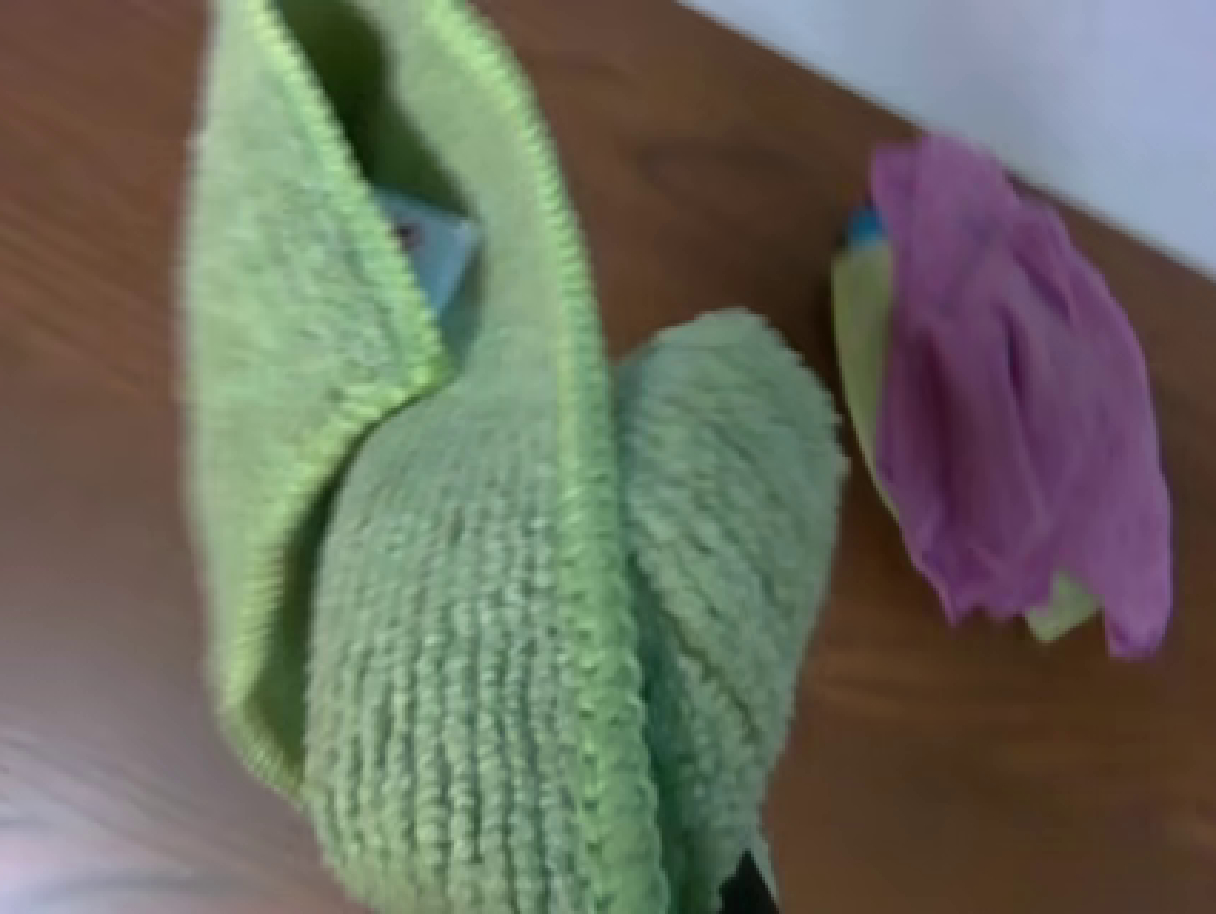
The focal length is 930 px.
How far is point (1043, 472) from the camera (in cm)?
44.8
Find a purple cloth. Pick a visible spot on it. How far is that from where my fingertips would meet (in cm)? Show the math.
Where the fingertips would meet: pixel (637, 850), depth ≈ 9.5 cm
Purple cloth: pixel (1020, 455), depth ≈ 43.6 cm
Ahead = object depth − fingertip depth = 43.6 − 9.5 = 34.1 cm
Right of the fingertips ≈ 18.0 cm
Down from the fingertips ≈ -6.0 cm
Total distance = √(ahead² + right² + down²) = √(34.1² + 18.0² + (-6.0)²) = 39.0 cm
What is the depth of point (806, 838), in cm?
47.6
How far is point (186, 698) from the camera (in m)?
0.424
